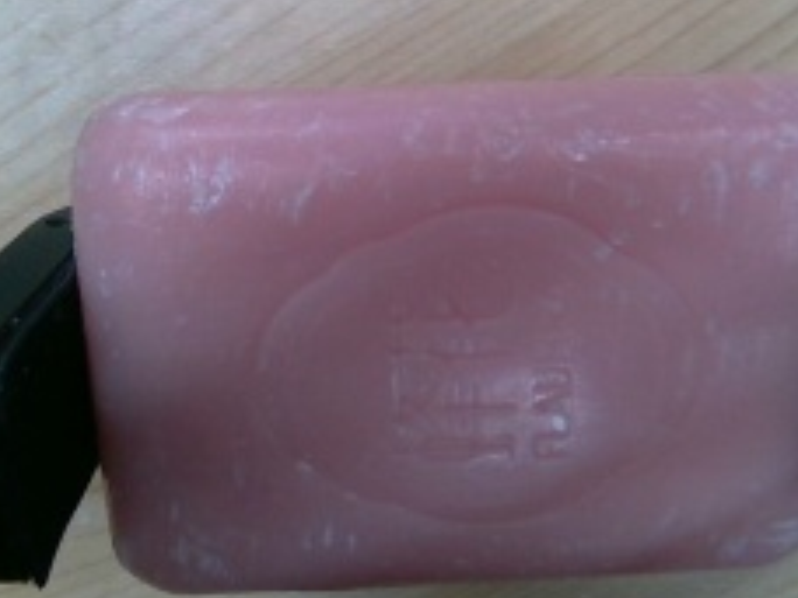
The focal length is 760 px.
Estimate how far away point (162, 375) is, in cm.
6.7
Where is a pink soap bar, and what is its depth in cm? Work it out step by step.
Pixel: (467, 305)
Opposite edges: (464, 85), (480, 578)
Apparent size = sqrt((480 - 464)^2 + (578 - 85)^2) = 493 px
True size: about 4.6 cm
Depth = focal length * true size / apparent size = 760 * 4.6 / 493 = 7.1 cm
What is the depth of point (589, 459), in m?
0.069
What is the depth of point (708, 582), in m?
0.131
